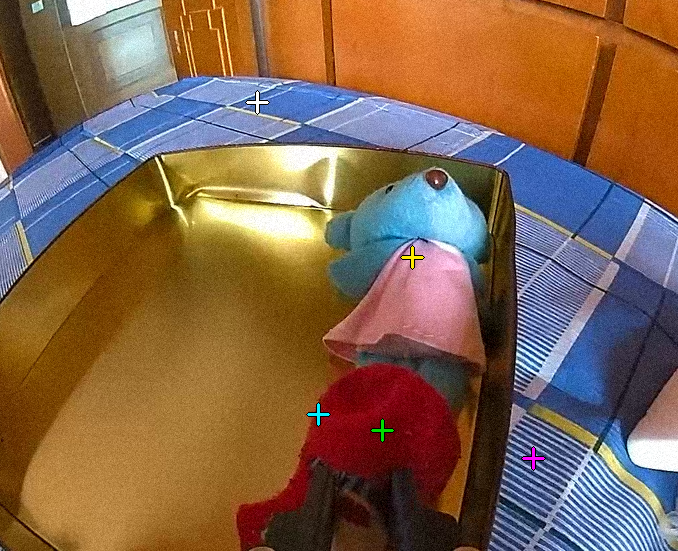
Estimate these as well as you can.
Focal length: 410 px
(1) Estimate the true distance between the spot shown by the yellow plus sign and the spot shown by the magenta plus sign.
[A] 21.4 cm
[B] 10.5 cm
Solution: [B] 10.5 cm
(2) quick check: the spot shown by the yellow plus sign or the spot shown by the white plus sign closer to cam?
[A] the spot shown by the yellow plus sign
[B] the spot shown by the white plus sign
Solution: [A] the spot shown by the yellow plus sign
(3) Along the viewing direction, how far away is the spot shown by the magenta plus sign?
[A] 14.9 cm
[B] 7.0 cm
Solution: [A] 14.9 cm
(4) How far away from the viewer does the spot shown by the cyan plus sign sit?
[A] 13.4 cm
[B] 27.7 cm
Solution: [A] 13.4 cm
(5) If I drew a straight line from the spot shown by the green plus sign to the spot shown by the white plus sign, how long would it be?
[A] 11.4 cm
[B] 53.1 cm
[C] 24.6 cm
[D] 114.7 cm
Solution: [B] 53.1 cm
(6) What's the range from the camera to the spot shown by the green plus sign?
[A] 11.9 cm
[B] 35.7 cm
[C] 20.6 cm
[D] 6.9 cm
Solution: [A] 11.9 cm
